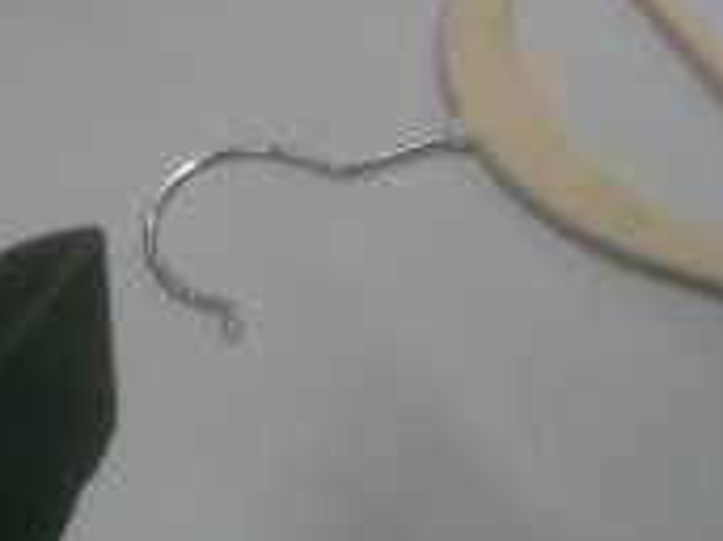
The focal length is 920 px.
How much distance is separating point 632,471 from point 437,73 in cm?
11.6

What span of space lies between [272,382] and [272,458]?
0.017 m

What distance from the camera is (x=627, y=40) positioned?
24.8 centimetres

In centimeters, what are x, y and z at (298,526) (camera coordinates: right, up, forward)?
(-1.2, -4.9, 17.9)

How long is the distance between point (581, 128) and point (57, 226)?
0.132 m

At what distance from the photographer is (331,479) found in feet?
0.602

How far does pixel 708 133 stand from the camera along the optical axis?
0.228 meters

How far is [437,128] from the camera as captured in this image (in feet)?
0.767

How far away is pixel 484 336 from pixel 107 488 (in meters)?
0.084

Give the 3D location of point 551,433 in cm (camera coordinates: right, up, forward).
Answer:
(3.8, -3.2, 18.7)

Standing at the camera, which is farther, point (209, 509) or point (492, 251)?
point (492, 251)

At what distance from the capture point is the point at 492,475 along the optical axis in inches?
7.20

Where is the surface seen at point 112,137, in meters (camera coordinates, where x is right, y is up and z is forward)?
(-0.065, 0.035, 0.236)

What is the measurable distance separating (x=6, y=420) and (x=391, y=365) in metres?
0.128

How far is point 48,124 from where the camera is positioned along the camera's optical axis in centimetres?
23.9

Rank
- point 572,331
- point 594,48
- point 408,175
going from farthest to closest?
point 594,48 → point 408,175 → point 572,331

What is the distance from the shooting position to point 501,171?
22.3 centimetres

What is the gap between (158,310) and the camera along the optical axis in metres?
0.206

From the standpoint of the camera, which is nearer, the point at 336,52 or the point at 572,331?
the point at 572,331

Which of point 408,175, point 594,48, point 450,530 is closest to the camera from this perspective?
point 450,530

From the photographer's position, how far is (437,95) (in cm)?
24.0

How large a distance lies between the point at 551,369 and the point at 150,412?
0.277 feet

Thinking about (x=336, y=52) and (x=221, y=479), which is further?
(x=336, y=52)
